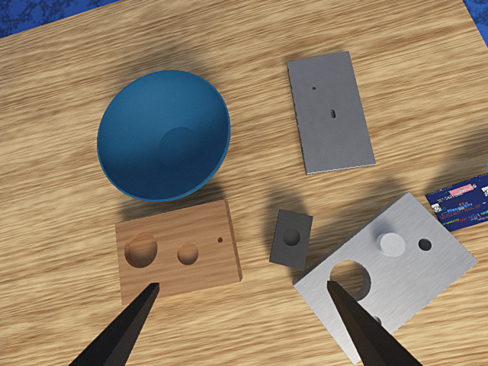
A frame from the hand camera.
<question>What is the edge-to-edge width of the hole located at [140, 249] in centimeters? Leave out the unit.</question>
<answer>5.0</answer>
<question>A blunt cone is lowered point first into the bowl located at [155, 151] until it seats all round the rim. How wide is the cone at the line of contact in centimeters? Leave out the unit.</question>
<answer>18.6</answer>
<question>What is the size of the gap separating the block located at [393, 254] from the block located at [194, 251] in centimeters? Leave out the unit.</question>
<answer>6.8</answer>
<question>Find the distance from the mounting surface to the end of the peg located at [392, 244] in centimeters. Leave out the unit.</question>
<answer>1.3</answer>
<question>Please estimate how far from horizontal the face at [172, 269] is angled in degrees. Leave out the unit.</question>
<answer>0</answer>
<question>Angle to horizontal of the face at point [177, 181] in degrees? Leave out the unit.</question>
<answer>35</answer>
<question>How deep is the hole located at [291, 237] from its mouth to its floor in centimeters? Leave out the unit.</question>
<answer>0.5</answer>
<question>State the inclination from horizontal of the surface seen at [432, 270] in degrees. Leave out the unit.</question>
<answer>0</answer>
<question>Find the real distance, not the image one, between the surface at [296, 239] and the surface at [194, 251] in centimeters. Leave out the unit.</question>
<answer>14.0</answer>
